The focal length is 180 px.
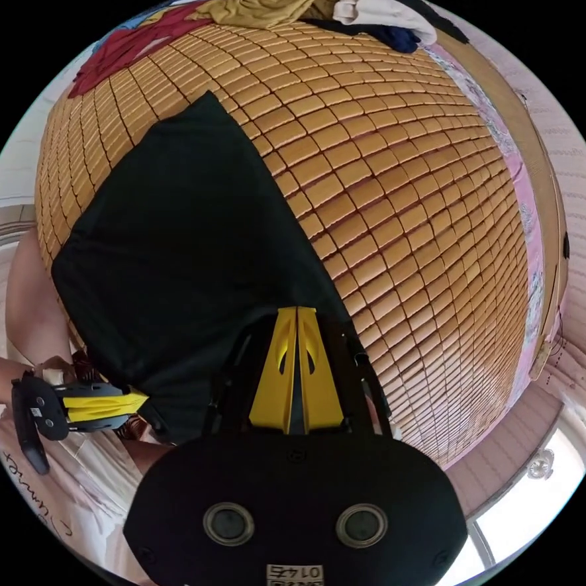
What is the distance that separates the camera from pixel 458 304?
171mm

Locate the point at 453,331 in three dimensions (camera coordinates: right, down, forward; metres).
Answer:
(0.205, 0.045, 0.179)

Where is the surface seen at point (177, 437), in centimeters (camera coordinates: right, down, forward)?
(-16.0, 19.0, 17.3)

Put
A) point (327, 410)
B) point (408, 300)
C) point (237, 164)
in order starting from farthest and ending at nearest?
point (408, 300), point (237, 164), point (327, 410)

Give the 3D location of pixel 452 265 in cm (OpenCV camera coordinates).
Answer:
(17.9, -3.5, 16.2)

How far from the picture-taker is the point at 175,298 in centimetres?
14.3

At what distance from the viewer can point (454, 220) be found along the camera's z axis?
15.0 centimetres

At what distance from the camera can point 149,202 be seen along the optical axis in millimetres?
126

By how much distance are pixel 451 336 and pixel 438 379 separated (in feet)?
0.221

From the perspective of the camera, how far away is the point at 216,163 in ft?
0.413

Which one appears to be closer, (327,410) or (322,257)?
(327,410)

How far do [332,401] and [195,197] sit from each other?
16.8 centimetres

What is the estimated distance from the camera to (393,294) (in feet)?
0.540

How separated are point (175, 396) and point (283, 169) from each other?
0.808ft

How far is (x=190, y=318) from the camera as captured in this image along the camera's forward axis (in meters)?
0.145

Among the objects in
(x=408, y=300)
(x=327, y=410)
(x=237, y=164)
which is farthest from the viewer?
(x=408, y=300)

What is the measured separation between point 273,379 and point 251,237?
0.360 ft

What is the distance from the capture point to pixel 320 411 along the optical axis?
0.057 meters

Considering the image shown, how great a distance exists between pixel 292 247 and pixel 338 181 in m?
0.071

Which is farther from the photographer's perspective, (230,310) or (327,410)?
(230,310)

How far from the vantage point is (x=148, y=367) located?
150 millimetres

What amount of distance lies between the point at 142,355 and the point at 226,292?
0.388ft
